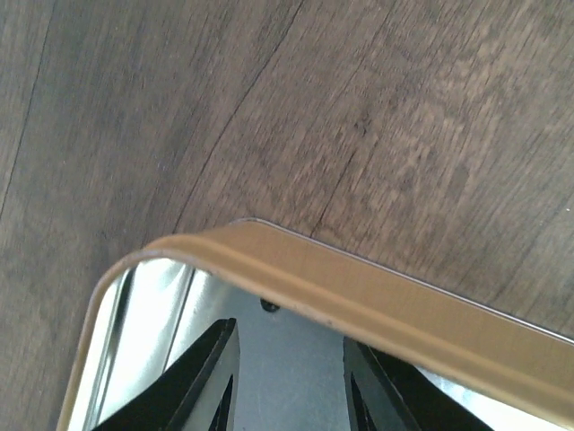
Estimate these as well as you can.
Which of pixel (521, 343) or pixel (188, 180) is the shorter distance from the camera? pixel (521, 343)
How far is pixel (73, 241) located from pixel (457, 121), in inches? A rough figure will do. about 6 inches
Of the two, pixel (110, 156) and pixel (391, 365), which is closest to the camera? pixel (391, 365)
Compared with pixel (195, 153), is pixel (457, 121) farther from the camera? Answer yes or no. no
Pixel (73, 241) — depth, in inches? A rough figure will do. about 6 inches
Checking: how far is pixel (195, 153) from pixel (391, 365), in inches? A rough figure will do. about 4 inches
